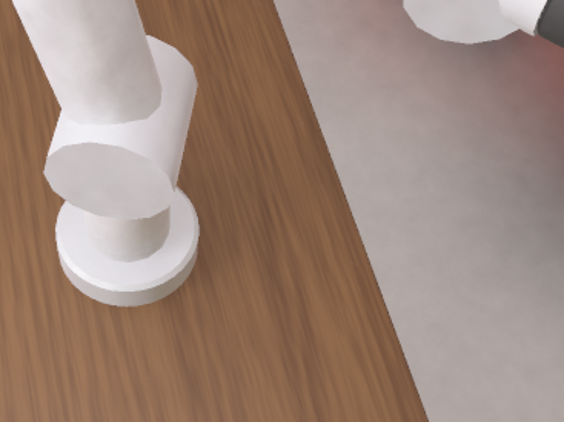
| closest to lens, the spot at pixel (x=86, y=286) or the spot at pixel (x=143, y=191) | spot at pixel (x=143, y=191) |
| d(the spot at pixel (x=92, y=238), the spot at pixel (x=123, y=221)) (meters) | 0.056 |
| the spot at pixel (x=143, y=191) to the spot at pixel (x=86, y=286) dist (meters) | 0.156 |
| the spot at pixel (x=523, y=352) z-depth (meters) | 1.732 |
| the spot at pixel (x=89, y=207) observed depth (meters) | 0.706 |
